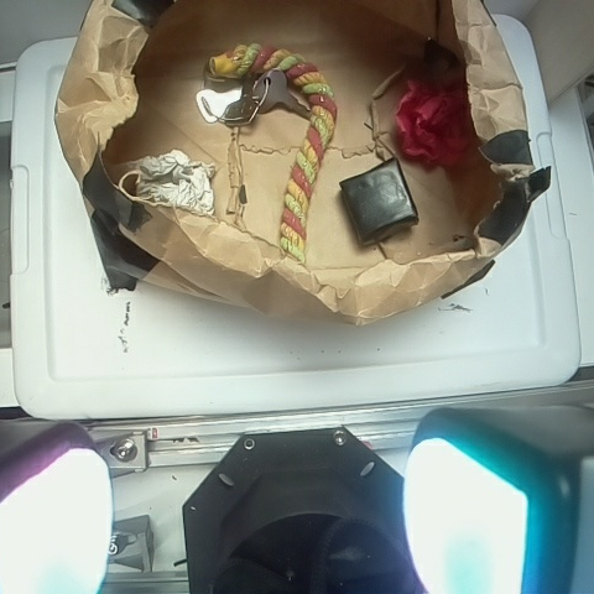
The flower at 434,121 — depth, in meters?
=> The depth is 0.251 meters.
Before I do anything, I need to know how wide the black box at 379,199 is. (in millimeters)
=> The black box at 379,199: about 41 millimeters.
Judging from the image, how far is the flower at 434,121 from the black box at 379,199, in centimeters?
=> Roughly 5.9 centimeters in a straight line.
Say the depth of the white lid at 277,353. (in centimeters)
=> Around 28.2 centimeters.
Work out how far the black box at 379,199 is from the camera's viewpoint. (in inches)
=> The black box at 379,199 sits about 10.4 inches away.
